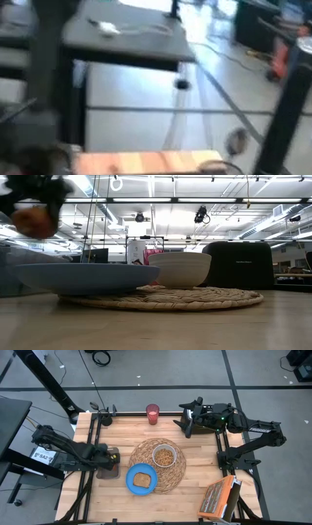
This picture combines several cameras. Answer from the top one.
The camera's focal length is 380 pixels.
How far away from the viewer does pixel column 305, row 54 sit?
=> Pixel column 305, row 54 is at a depth of 5.1 feet.
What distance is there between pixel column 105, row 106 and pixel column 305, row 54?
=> The Euclidean distance from pixel column 105, row 106 to pixel column 305, row 54 measures 5.8 feet.
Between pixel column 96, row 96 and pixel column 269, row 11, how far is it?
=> The estimated distance from pixel column 96, row 96 to pixel column 269, row 11 is 9.2 feet.
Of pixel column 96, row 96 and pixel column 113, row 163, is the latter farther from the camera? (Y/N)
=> N.
